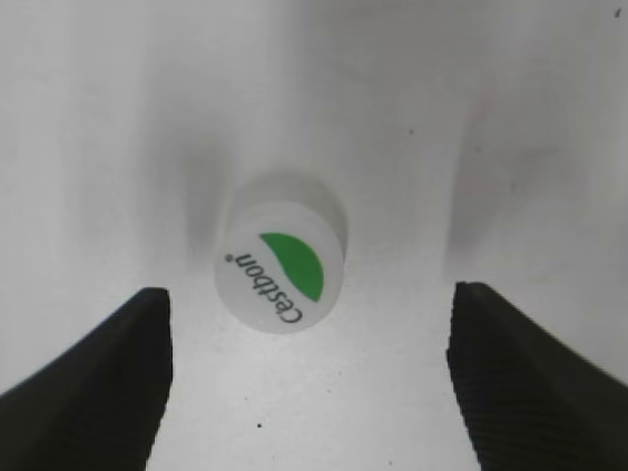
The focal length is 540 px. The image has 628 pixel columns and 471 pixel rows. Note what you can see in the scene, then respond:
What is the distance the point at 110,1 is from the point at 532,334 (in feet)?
0.36

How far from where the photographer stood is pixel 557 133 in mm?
125

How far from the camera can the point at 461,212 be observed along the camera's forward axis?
0.433 feet

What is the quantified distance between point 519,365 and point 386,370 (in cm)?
6.3

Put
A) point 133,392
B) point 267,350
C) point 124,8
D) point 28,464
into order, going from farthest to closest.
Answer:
point 267,350 > point 124,8 > point 133,392 > point 28,464

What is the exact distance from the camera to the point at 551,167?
0.13 metres

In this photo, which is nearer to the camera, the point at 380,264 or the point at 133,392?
the point at 133,392

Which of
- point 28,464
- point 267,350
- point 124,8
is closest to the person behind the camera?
point 28,464

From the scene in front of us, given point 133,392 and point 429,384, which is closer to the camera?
point 133,392

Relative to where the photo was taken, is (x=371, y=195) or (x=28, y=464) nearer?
(x=28, y=464)

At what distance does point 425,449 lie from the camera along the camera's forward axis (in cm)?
15.5

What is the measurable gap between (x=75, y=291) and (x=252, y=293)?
0.05 m

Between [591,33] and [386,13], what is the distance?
4.5cm

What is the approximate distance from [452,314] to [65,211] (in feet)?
0.32

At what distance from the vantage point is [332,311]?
0.14 meters

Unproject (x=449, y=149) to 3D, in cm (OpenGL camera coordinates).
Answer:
(3.2, 2.0, -12.7)

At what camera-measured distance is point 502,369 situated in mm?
94

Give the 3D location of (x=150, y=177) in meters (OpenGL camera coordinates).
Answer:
(-0.040, 0.014, -0.134)

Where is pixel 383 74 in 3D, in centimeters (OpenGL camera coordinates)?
(1.6, 3.7, -12.2)

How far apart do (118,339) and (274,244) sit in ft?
0.14

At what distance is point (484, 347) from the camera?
10.1 cm

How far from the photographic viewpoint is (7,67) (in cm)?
12.7

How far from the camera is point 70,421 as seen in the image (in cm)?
7.6
